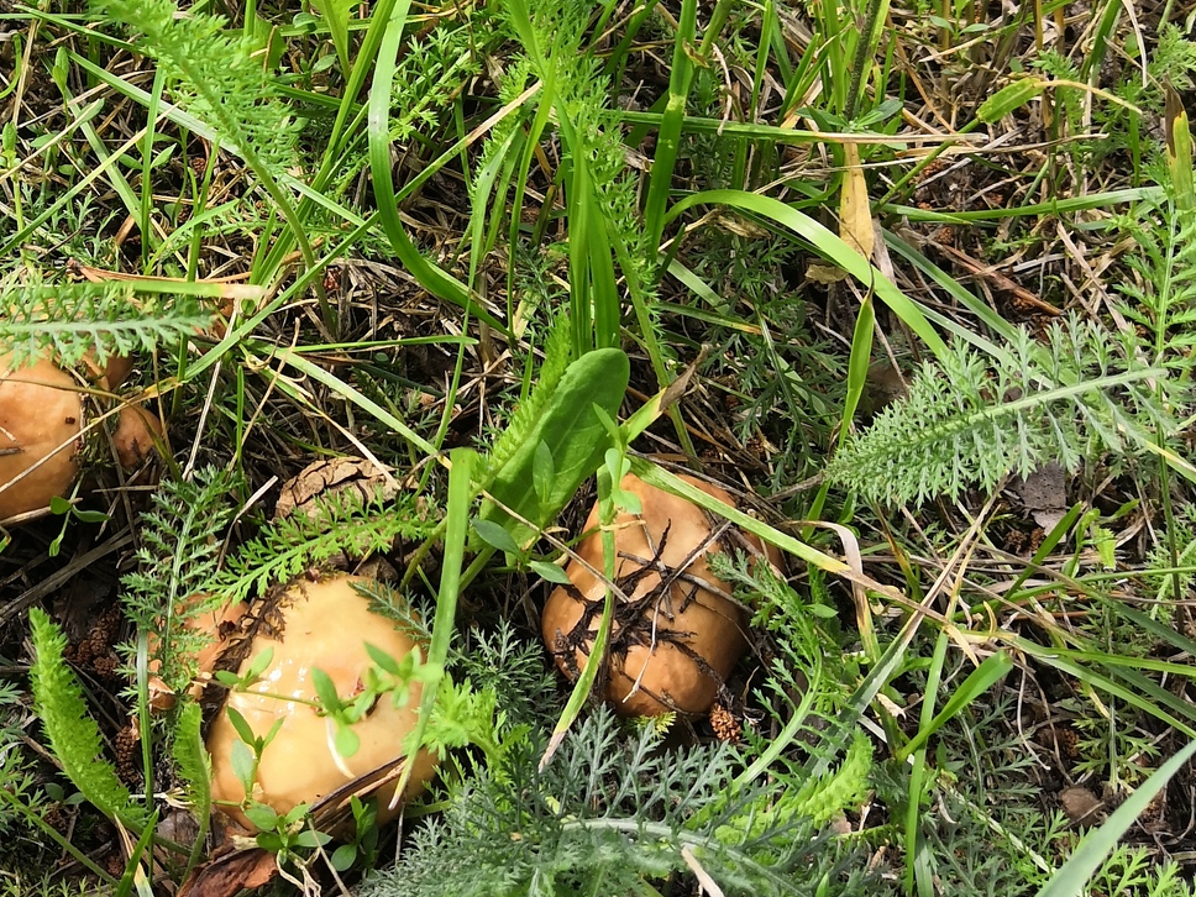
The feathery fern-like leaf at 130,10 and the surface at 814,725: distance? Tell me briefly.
Approximately 9.5 in.
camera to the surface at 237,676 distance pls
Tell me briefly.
Depth: 23.1 in.
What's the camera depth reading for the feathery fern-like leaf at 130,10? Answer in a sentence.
I'd estimate 23.5 in.
